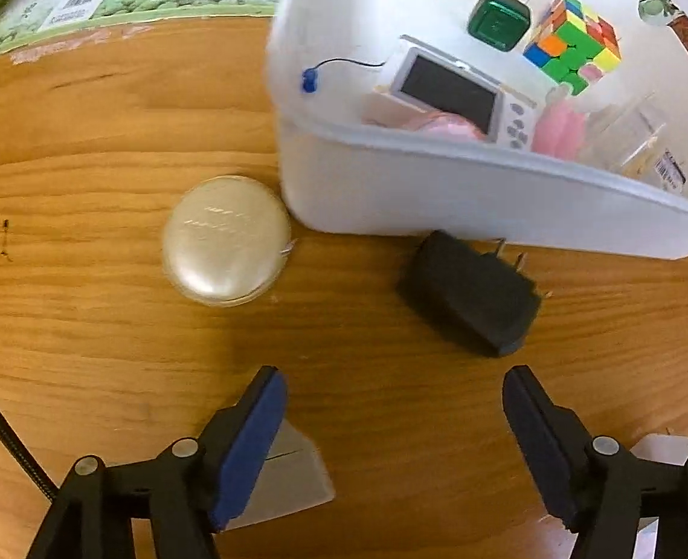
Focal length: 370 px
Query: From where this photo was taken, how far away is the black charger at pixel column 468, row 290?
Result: 14.6 cm.
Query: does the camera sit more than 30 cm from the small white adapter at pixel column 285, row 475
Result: No.
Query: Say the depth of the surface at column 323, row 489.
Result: 11.5 cm.
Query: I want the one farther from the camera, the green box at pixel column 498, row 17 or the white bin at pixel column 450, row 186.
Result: The green box.
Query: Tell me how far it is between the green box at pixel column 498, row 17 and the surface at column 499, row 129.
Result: 10.9 cm.
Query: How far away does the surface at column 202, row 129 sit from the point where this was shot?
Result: 16.7 cm.
